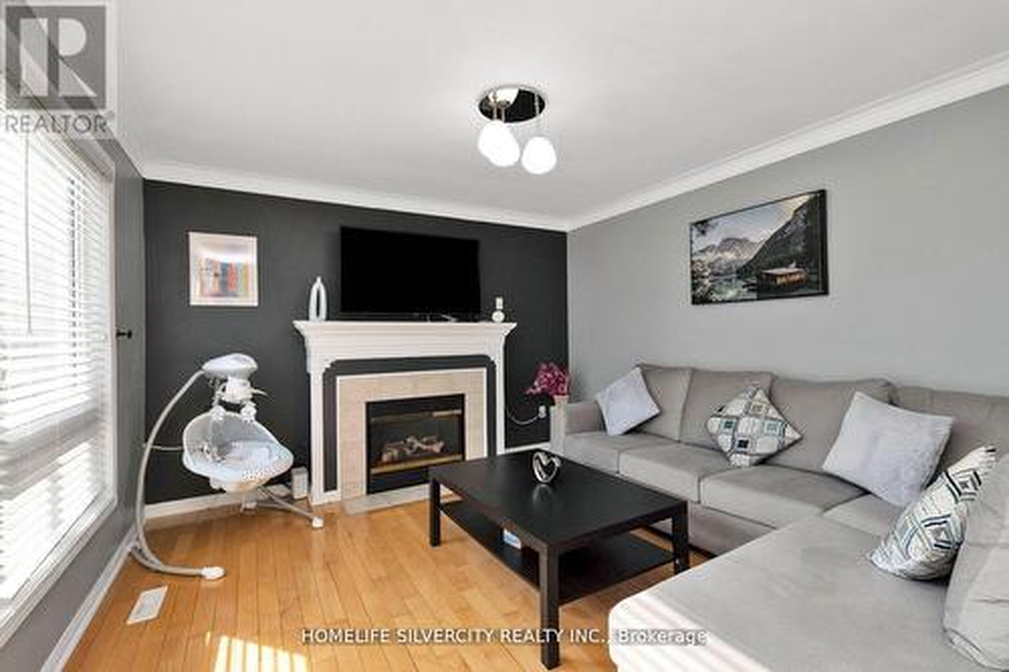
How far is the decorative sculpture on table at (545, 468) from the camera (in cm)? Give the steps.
Edge pixels: (545, 450), (545, 483)
True size ~ 17.0 cm
Size in the image = 483 - 450 = 33 px
Focal length ~ 470 px
Depth = focal length * true size / size in the image = 470 * 17.0 / 33 = 242.1 cm
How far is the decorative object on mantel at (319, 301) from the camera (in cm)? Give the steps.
Edge pixels: (318, 276), (318, 321)
True size ~ 33.5 cm
Size in the image = 321 - 276 = 45 px
Depth = focal length * true size / size in the image = 470 * 33.5 / 45 = 349.9 cm
